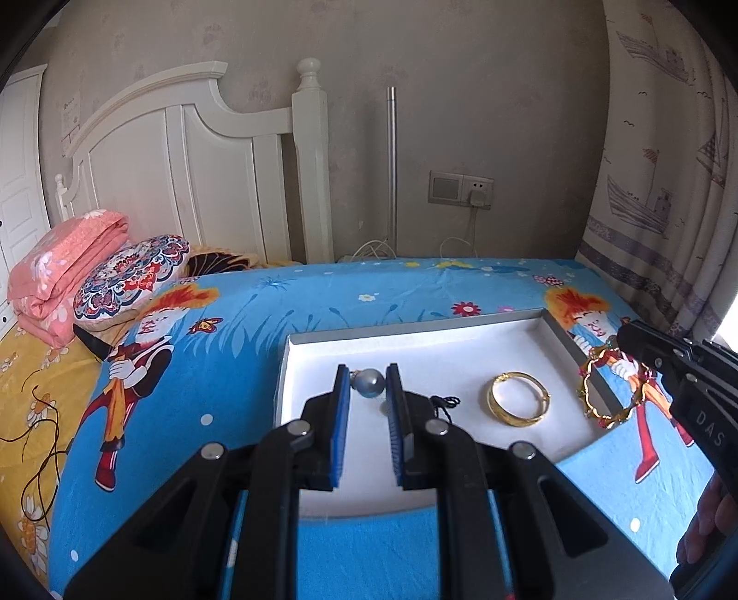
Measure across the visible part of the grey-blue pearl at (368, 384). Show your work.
True span: about 1.3 cm
Edges: (368, 369), (368, 398)
Apparent span = 398 - 369 = 29 px
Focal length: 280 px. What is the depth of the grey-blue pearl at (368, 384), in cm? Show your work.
Distance from the camera = focal length * true span / apparent span = 280 * 1.3 / 29 = 12.6 cm
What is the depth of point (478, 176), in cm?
66.5
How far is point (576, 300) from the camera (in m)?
0.368
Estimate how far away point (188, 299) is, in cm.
36.3
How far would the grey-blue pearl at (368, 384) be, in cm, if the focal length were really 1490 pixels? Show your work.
Distance from the camera = focal length * true span / apparent span = 1490 * 1.3 / 29 = 66.8 cm
